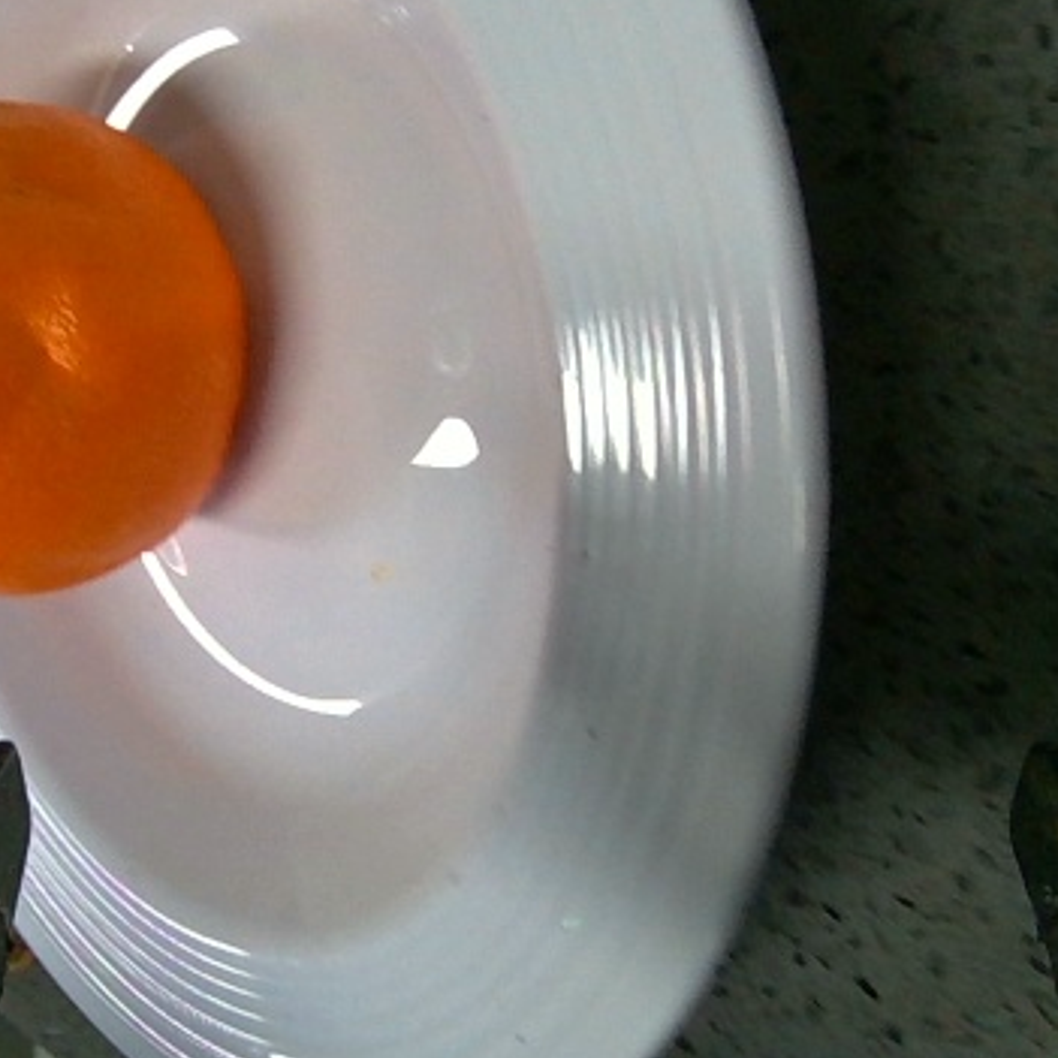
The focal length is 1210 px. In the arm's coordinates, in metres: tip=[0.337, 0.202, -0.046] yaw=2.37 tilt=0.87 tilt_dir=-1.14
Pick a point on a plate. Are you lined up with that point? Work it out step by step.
Plate: at (405, 761)
Going straight down, the gripper lands at: (653, 704)
Gap right in the picture ≈ -0.051 m
Gap up in the picture ≈ -0.030 m
Picture right, in the arm's axes = (cos(yaw), sin(yaw)) = (cos(2.37), sin(2.37)) = (-0.717, 0.697)
Picture up, in the arm's axes = (-sin(yaw), cos(yaw)) = (-0.697, -0.717)
Move = gap right * picture right + gap up * picture up = -0.051 * (-0.717, 0.697) + (-0.030) * (-0.697, -0.717) = (0.057, -0.014) m
New position = tip + move = (0.337, 0.202) + (0.057, -0.014) = (0.394, 0.188) m
Distance to move = sqrt(0.057^2 + (-0.014)^2) = 0.059 m
Lined up (within 0.02 m)? 0.059 >= 0.02, so no
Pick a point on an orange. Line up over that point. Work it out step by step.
Orange: at (16, 318)
Going straight down, the gripper lands at: (653, 704)
Gap right in the picture ≈ -0.084 m
Gap up in the picture ≈ 0.032 m
Picture right, in the arm's axes = (cos(yaw), sin(yaw)) = (cos(2.37), sin(2.37)) = (-0.717, 0.697)
Picture up, in the arm's axes = (-sin(yaw), cos(yaw)) = (-0.697, -0.717)
Move = gap right * picture right + gap up * picture up = -0.084 * (-0.717, 0.697) + 0.032 * (-0.697, -0.717) = (0.038, -0.081) m
New position = tip + move = (0.337, 0.202) + (0.038, -0.081) = (0.375, 0.121) m
Distance to move = sqrt(0.038^2 + (-0.081)^2) = 0.089 m
Lined up already (within 0.02 m)? 0.089 >= 0.02, so no
